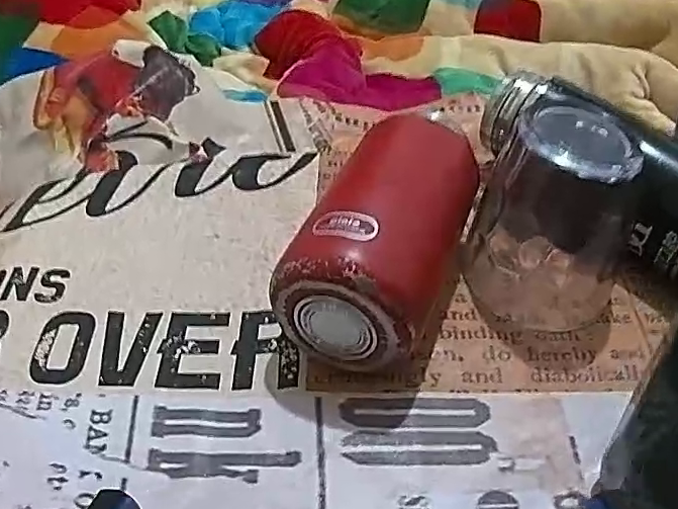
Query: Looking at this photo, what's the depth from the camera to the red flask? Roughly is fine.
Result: 21 centimetres
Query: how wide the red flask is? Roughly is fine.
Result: 6 centimetres
